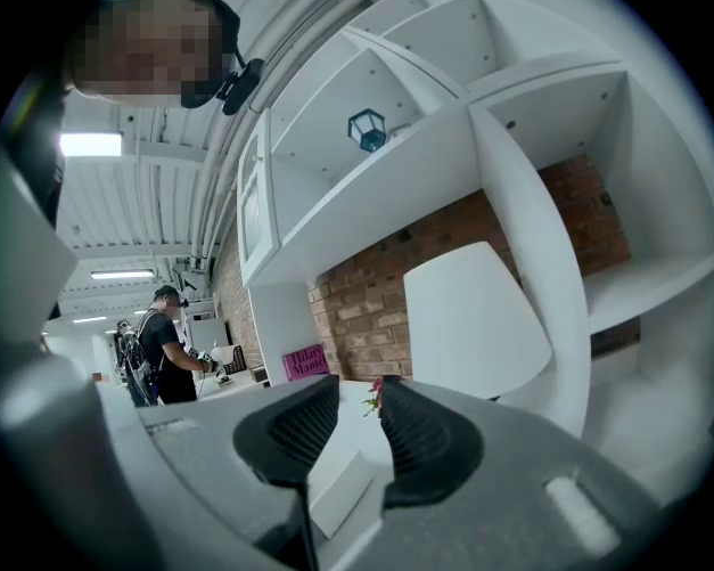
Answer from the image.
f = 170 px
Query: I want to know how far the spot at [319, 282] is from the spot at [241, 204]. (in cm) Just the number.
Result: 44.7
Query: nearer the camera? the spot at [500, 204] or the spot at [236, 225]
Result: spot at [500, 204]
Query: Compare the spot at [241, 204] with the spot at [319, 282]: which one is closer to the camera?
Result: spot at [241, 204]
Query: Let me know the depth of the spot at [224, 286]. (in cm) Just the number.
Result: 213.3
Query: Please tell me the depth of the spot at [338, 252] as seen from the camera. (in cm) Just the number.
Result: 49.6
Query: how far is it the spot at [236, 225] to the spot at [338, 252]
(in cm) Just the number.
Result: 185.6
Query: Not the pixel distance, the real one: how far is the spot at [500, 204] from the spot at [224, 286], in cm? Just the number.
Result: 287.4
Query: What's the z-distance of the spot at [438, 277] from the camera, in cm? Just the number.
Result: 20.0
